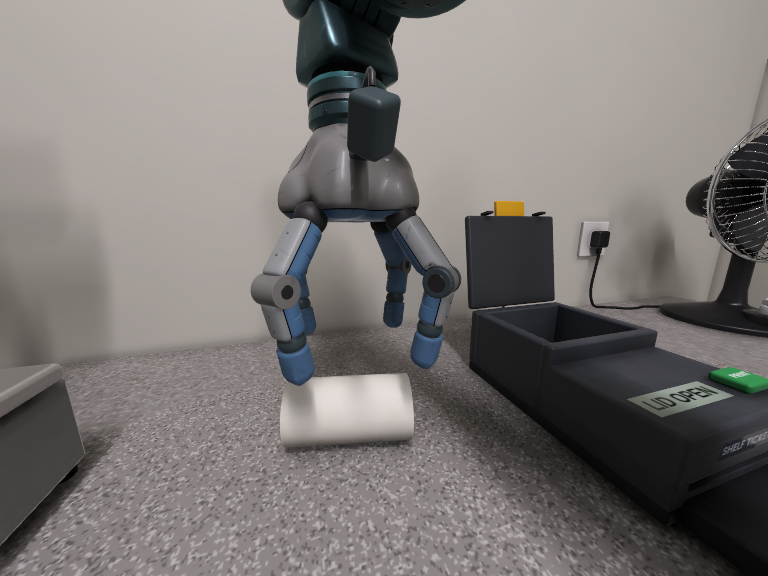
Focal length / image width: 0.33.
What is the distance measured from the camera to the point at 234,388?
0.35 m

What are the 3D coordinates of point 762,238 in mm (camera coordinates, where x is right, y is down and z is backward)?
(729, -95, -533)

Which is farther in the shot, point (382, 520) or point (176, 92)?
point (176, 92)

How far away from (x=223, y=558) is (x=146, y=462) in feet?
0.43

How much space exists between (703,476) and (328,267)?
48.6 centimetres

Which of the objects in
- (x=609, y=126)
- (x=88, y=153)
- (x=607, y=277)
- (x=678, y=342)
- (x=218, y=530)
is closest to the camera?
(x=218, y=530)

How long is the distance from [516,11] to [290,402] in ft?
2.48

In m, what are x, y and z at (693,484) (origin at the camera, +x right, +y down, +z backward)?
(0.213, 0.135, -0.191)

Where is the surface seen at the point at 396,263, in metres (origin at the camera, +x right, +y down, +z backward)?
(0.013, -0.025, -0.283)

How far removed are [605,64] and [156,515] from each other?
3.268 feet

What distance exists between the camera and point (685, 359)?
0.28 meters

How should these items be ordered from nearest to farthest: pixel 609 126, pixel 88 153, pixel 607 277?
pixel 88 153
pixel 609 126
pixel 607 277

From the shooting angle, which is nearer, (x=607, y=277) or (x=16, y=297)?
(x=16, y=297)

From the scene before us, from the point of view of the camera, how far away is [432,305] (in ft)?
0.62

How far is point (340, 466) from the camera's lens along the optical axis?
23.8 centimetres

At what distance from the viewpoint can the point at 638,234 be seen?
0.73m

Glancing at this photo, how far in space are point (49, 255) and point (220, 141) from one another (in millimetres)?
290

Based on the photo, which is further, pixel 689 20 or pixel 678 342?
pixel 689 20

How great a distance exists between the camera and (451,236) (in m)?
0.57

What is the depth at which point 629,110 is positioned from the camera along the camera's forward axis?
64.4 cm

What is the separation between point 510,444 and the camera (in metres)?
0.26

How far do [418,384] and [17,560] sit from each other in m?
0.33

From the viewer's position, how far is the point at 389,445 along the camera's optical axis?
26.0cm
